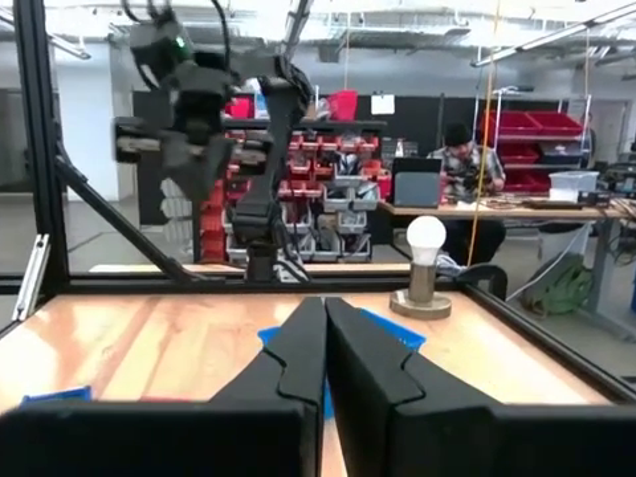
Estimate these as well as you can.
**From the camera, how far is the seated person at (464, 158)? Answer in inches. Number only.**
101.6

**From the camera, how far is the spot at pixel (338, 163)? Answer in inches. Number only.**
88.2

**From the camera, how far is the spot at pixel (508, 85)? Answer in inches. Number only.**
177.6

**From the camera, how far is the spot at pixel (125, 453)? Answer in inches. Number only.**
1.3

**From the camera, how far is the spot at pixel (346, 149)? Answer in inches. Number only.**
88.0

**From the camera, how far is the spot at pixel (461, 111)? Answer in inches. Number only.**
160.0

